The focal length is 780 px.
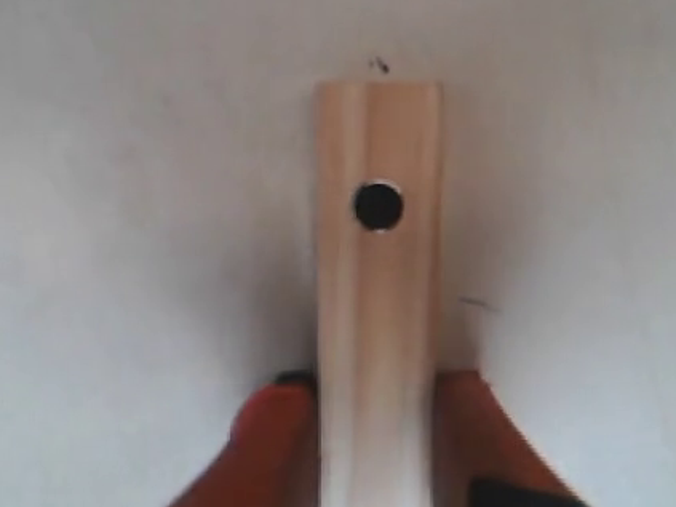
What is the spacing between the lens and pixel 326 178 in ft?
0.358

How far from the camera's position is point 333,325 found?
11.3 centimetres

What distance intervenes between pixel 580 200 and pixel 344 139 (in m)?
0.040

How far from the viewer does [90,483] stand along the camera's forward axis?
0.139 metres

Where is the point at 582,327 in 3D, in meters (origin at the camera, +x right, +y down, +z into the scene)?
(0.039, 0.012, 0.126)

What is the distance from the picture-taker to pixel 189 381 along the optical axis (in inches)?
5.27

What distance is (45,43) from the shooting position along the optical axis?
12.4 cm

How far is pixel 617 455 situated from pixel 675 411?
0.012 meters

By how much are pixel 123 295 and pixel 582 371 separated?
7.6 cm

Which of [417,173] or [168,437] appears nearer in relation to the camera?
[417,173]

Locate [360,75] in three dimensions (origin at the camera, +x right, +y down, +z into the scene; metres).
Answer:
(0.003, -0.027, 0.120)

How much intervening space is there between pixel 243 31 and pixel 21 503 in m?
0.089

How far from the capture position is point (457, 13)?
11.7cm

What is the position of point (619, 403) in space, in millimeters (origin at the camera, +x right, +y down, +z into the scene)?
(46, 24, 128)

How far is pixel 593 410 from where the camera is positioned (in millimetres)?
128

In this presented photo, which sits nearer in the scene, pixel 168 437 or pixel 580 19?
pixel 580 19

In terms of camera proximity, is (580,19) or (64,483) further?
(64,483)

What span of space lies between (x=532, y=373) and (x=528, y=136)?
1.51 inches

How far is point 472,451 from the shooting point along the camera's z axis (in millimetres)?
97

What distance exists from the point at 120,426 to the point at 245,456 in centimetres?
5.2

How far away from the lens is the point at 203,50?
0.402ft
